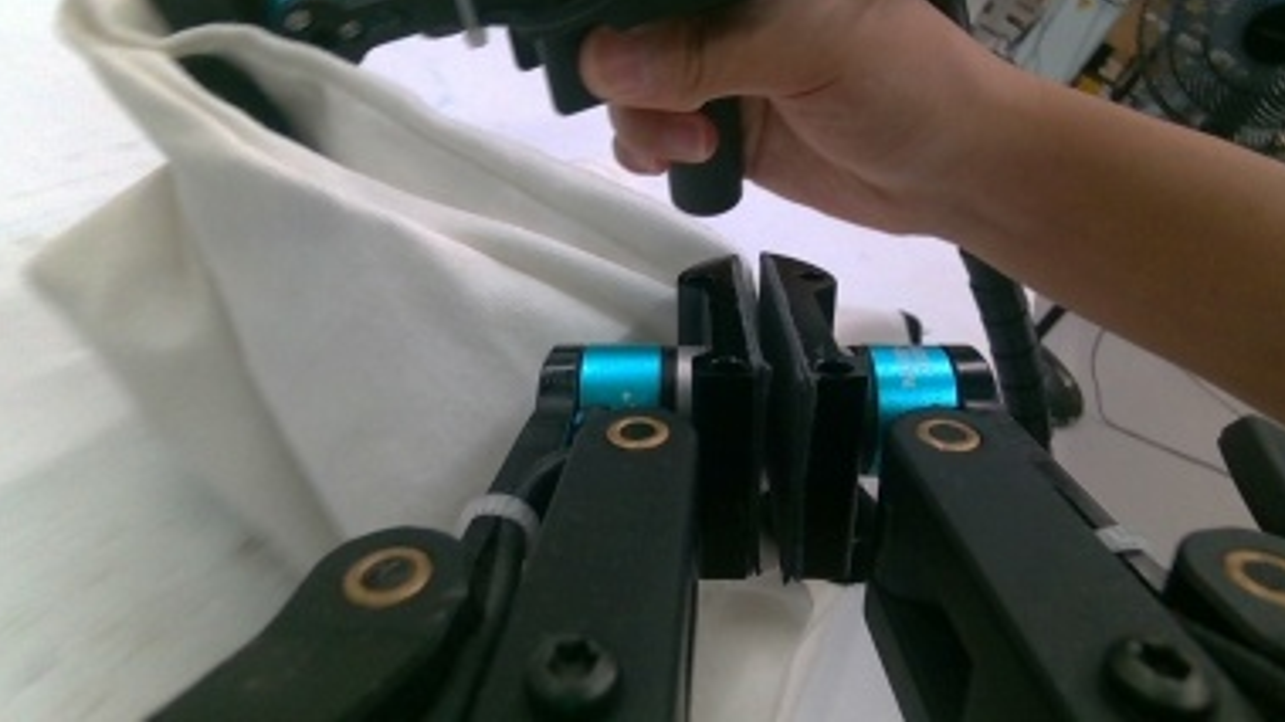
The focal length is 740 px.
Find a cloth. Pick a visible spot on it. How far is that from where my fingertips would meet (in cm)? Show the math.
Where the fingertips would meet: pixel (747, 364), depth ≈ 11.4 cm
Cloth: pixel (323, 293), depth ≈ 11.2 cm
Ahead = object depth - fingertip depth = 11.2 - 11.4 = -0.2 cm
Right of the fingertips ≈ -6.5 cm
Down from the fingertips ≈ -1.1 cm
Straight-line distance = sqrt(ahead^2 + right^2 + down^2) = sqrt((-0.2)^2 + (-6.5)^2 + (-1.1)^2) = 6.6 cm
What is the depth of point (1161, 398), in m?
1.938
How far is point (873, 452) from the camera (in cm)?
8.7
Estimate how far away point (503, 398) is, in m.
0.112
